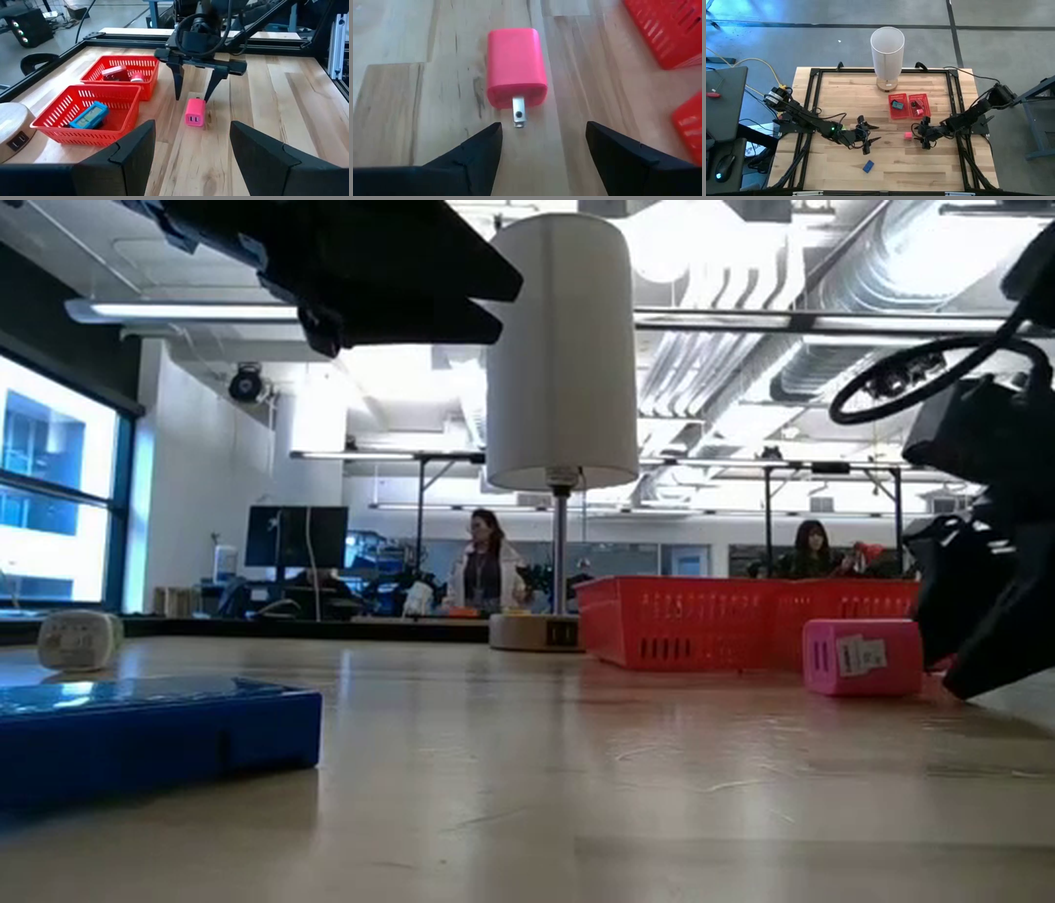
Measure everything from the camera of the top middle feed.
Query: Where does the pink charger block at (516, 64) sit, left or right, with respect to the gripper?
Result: left
